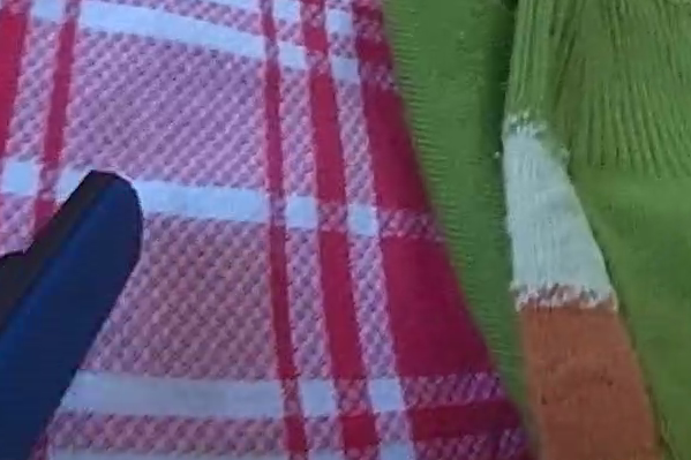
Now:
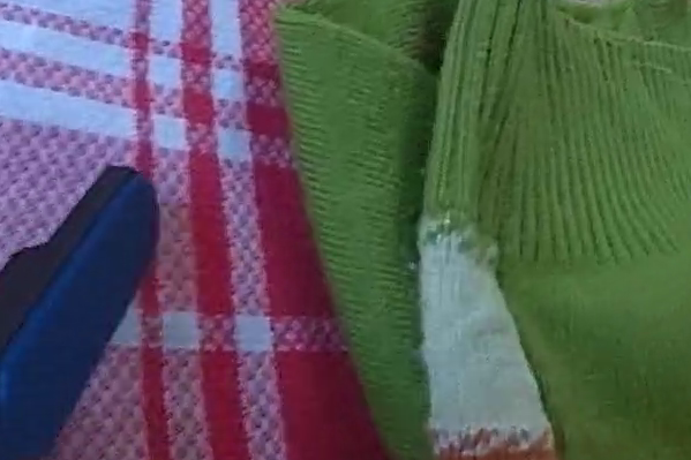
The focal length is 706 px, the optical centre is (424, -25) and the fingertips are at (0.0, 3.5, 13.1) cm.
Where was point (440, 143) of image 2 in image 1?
[518, 58]
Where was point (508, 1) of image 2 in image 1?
out of view
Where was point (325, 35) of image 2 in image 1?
out of view
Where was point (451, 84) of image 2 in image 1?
[526, 12]
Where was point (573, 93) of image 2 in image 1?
[634, 38]
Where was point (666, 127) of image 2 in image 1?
out of view
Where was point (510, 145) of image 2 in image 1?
[578, 68]
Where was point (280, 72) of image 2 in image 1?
[382, 13]
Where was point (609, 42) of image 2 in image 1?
[666, 0]
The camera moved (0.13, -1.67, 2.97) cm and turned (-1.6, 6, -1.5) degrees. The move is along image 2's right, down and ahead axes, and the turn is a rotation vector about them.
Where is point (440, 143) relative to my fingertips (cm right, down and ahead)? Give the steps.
Match in image 1: (518, 58)
Lens distortion: small
With the camera's turn undone = (518, 58) rotated by (1.6, -6, 1.5) degrees = (441, 39)
Disparity in y = 39 - 143 = -104 px
Pixels from centre = 39 - (-25) = 64 px
Depth = (focal length * move down - pixels from centre * move ahead) / disparity = (706 * (-1.67) - 64 * 2.97) / (-104) = (-1179.02 - 190.08) / (-104) = -1369.1 / (-104) = 13.2 cm
Right of the camera = (x - centre x) * depth / focal length = (440 - 424) * 13.2 / 706 = 0.3 cm
Down from the camera = (y - centre y) * depth / focal length = (143 - (-25)) * 13.2 / 706 = 3.1 cm
From the fingertips = (right, down, depth) - fingertips = (0.3, 3.1, 13.2) - (0.0, 3.5, 13.1) = (0.3, -0.4, 0.1) cm
Would the fingertips close on that exact spot? yes
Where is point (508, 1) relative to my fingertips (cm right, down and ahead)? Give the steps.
Match in image 1: out of view, so can't triangulate
Depth ~ 15.0 cm
Right of the camera = (x - centre x) * depth / focal length = (508 - 424) * 15.0 / 706 = 1.8 cm
Down from the camera = (y - centre y) * depth / focal length = (1 - (-25)) * 15.0 / 706 = 0.6 cm
From the fingertips = (right, down, depth) - fingertips = (1.8, 0.6, 15.0) - (0.0, 3.5, 13.1) = (1.8, -2.9, 1.9) cm
Would the fingertips close on that exact spot? no
